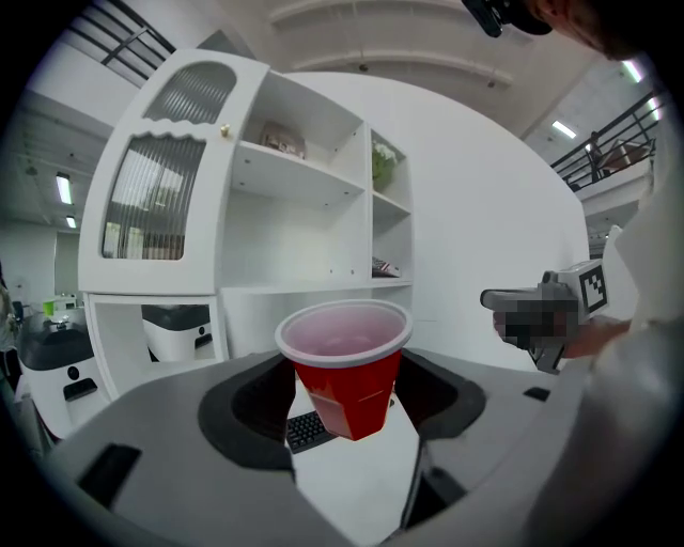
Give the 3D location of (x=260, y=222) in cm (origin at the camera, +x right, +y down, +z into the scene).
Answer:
(-28.9, -17.1, 51.7)

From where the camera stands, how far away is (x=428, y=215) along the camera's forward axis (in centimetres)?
83.8

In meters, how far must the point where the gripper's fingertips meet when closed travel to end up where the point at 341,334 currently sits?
0.01

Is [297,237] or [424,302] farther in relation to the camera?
[424,302]

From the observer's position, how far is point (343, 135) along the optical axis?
1.836 ft

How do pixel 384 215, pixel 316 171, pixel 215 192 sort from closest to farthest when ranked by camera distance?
1. pixel 215 192
2. pixel 316 171
3. pixel 384 215

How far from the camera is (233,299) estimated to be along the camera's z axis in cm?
110.9

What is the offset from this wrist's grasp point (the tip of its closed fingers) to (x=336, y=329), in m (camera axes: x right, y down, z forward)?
(-0.013, -0.009, 0.008)

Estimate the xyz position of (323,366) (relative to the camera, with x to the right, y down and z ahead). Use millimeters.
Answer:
(-9, 46, 71)

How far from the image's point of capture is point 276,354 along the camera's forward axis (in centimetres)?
9.1

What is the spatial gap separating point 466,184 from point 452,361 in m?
0.96

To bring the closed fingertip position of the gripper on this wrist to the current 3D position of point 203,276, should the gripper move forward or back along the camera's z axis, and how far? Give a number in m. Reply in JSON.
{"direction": "forward", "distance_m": 0.123}

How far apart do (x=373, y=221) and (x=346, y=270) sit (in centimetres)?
38.8

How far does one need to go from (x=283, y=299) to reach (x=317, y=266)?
19.51 inches

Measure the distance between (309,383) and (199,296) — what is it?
28.5 centimetres

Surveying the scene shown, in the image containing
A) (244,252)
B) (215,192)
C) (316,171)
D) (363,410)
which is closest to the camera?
(363,410)

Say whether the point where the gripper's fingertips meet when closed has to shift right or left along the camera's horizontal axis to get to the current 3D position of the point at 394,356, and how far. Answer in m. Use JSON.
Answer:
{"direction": "right", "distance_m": 0.020}

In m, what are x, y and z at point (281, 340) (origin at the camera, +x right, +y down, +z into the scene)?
(-0.036, 0.041, 0.087)

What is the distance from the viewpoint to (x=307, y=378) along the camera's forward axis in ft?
0.27

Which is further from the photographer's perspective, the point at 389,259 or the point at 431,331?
the point at 431,331

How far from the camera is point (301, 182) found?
0.44m

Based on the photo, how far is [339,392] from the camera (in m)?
0.08

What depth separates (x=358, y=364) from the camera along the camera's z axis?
69 mm

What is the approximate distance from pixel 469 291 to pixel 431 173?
69.0 centimetres

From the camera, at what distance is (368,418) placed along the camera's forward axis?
92mm

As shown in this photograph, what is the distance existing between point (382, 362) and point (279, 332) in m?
0.06

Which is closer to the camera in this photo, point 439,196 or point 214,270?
point 214,270
